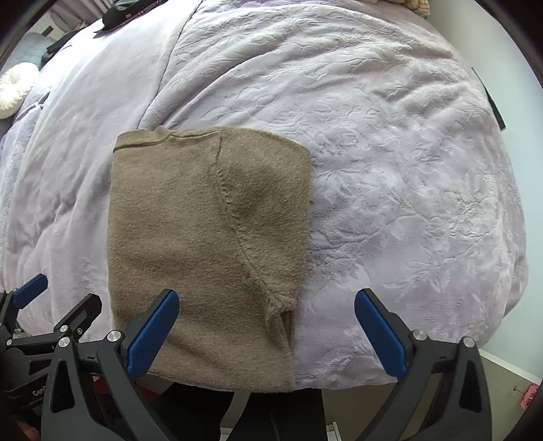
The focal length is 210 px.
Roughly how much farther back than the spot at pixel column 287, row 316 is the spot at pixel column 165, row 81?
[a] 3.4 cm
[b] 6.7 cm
b
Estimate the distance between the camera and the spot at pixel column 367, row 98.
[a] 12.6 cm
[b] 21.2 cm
b
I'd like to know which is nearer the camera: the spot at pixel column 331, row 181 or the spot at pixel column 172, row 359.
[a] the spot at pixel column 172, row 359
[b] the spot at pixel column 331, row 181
a
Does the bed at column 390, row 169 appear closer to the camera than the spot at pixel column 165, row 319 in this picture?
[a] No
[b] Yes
a
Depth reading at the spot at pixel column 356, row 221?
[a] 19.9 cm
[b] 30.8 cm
a
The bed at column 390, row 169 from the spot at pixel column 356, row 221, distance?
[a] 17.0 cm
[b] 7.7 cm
b
